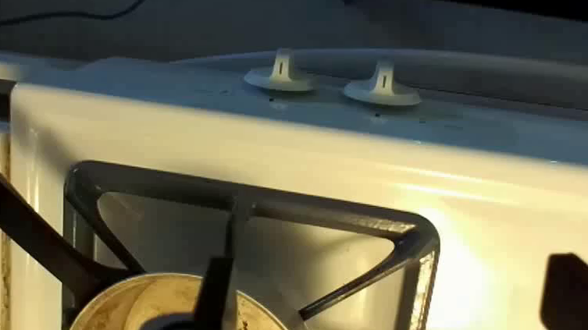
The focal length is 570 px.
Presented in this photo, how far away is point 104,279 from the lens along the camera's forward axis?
339 millimetres

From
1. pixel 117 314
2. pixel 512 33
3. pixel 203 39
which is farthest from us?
pixel 203 39

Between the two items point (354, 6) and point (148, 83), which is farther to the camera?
point (354, 6)

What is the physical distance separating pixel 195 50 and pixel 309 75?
0.968 meters

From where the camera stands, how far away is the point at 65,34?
1412 millimetres

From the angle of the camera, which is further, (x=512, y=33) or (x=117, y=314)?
(x=512, y=33)

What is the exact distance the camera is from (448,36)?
1.230 m

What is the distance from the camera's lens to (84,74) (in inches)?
16.59

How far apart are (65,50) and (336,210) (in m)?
1.238

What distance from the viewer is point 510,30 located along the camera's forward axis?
1204 mm

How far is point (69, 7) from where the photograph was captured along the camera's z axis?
55.01 inches

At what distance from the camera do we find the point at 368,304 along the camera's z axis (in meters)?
0.414

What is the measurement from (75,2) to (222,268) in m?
1.406

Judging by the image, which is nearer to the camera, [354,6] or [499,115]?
[499,115]

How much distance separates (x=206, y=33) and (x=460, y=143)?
1.059 meters

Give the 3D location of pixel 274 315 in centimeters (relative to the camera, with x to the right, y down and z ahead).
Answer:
(-1.1, 8.7, 32.2)

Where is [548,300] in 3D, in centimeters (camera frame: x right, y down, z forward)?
(7.0, 3.8, 15.6)

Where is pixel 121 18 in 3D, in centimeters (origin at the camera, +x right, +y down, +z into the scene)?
(-40.8, -34.5, 137.4)

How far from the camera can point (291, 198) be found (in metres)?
0.382

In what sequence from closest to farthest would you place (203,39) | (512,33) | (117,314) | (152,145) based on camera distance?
(117,314) < (152,145) < (512,33) < (203,39)

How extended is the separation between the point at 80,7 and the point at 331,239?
1199 mm

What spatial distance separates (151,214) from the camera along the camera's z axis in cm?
41.0

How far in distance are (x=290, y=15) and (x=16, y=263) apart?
96.6 centimetres
